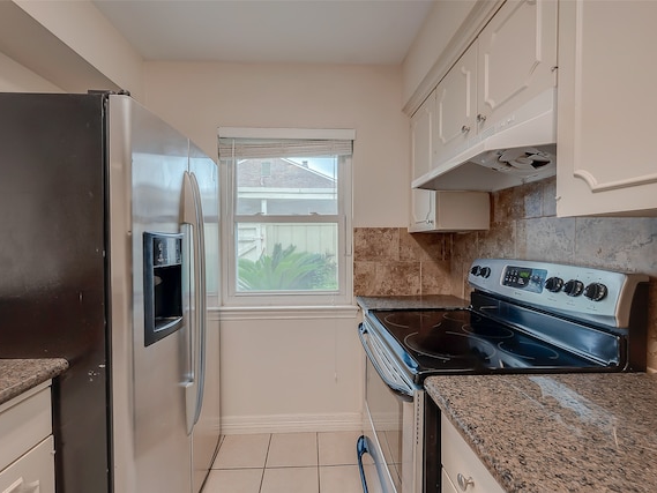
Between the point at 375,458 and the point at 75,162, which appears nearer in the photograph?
the point at 75,162

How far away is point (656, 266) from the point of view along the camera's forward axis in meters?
0.95

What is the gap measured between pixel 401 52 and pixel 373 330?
65.5 inches

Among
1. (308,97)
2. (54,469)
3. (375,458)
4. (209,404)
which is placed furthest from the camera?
(308,97)

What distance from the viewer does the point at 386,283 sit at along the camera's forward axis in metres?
2.20

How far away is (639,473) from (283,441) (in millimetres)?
1906

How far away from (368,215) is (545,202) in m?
1.03

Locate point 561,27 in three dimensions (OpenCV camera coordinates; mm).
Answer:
(590, -557, 858)

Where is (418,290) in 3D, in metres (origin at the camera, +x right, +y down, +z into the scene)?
(0.59, 0.29, 2.21)

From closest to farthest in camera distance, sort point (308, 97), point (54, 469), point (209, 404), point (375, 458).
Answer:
point (54, 469) → point (375, 458) → point (209, 404) → point (308, 97)

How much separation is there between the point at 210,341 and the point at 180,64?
68.9 inches

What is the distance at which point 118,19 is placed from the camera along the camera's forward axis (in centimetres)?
166

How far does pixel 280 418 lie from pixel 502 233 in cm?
176

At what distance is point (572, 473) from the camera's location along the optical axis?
54 cm

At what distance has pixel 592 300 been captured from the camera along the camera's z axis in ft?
3.38

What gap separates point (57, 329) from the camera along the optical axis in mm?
998

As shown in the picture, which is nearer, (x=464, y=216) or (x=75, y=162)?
(x=75, y=162)

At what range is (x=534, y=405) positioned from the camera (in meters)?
0.75

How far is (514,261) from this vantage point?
4.83 feet

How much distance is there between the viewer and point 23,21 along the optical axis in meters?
1.19

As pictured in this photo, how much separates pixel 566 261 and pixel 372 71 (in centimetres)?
163

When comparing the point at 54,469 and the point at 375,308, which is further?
the point at 375,308

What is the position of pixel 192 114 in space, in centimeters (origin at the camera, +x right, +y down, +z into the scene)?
(-89, -85, 210)
